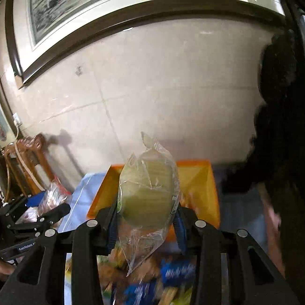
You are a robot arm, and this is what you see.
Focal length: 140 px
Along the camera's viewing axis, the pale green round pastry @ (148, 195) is 99 millimeters out.
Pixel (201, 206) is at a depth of 418 millimeters.
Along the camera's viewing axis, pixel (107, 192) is 440 millimeters out.
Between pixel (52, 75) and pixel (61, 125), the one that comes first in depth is pixel (52, 75).
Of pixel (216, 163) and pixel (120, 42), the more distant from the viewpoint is pixel (216, 163).
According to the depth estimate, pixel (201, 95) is 368 millimeters from the camera.
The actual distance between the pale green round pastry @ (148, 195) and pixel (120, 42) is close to 409 millimeters.
